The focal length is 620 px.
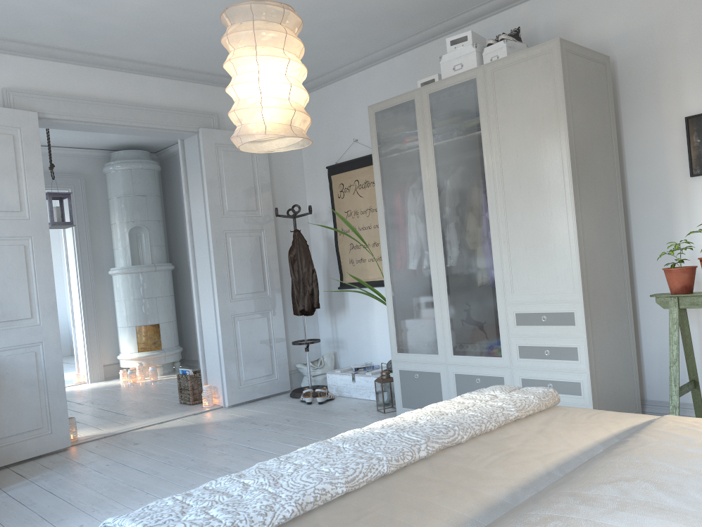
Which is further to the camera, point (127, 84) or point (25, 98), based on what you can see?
point (127, 84)

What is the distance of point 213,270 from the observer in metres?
5.20

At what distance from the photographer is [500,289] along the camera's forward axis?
12.1 ft

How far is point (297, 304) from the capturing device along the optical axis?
17.7 ft

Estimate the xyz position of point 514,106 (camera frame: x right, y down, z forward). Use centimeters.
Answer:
(92, -88, 355)

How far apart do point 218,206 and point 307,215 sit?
2.55 ft

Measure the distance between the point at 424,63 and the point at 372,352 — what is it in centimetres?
246

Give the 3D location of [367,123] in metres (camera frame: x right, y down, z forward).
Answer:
(0.14, -1.20, 5.41)

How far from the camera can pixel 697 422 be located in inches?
64.0

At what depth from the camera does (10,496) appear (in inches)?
134

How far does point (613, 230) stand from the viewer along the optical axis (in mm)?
3645

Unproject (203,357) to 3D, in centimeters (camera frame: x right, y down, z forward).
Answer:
(-129, 83, 546)

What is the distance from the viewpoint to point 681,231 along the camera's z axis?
143 inches

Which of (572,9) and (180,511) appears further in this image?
(572,9)

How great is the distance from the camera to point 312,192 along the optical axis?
5.97 meters

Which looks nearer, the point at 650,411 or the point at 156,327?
the point at 650,411

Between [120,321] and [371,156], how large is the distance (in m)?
3.96

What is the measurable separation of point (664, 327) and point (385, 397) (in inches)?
74.3

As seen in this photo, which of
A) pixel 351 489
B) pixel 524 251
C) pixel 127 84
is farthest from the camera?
pixel 127 84

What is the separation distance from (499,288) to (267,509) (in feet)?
8.74

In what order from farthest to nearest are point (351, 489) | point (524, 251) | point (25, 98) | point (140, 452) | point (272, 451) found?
point (25, 98) → point (140, 452) → point (272, 451) → point (524, 251) → point (351, 489)

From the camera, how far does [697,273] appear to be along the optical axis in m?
3.59

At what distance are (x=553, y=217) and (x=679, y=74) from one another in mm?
1153
